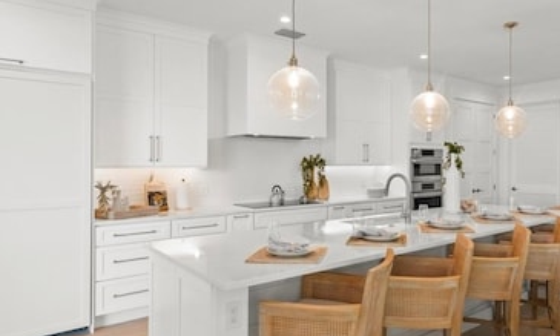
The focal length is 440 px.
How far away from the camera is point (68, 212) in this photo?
3.57 meters

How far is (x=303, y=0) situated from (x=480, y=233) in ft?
7.23

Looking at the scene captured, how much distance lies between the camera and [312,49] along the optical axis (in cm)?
485

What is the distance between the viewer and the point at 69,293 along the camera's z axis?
360 centimetres

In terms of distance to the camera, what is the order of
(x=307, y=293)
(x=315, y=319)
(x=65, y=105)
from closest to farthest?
(x=315, y=319)
(x=307, y=293)
(x=65, y=105)

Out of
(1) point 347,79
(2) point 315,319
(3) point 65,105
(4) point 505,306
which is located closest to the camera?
(2) point 315,319

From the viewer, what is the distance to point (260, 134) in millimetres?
4603

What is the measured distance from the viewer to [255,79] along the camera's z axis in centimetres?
453

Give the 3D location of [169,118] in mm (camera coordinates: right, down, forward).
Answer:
(-1001, -472, 4261)

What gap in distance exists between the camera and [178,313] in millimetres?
2235

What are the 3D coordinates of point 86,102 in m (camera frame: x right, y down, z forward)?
(-1.46, -0.52, 3.59)

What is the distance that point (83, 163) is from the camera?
361 cm

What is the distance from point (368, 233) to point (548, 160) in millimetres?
5370

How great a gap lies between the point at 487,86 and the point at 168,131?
5.25 meters

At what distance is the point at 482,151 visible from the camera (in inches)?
267

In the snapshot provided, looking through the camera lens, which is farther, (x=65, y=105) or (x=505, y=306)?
(x=65, y=105)

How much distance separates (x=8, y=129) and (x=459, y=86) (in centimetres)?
565

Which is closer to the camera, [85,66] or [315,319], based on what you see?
[315,319]

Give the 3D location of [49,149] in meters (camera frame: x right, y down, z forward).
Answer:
(-1.65, -0.15, 3.47)

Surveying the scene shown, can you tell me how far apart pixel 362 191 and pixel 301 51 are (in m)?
2.18

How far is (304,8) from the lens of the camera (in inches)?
141

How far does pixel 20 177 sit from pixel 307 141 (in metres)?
2.98

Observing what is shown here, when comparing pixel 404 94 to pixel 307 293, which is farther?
pixel 404 94
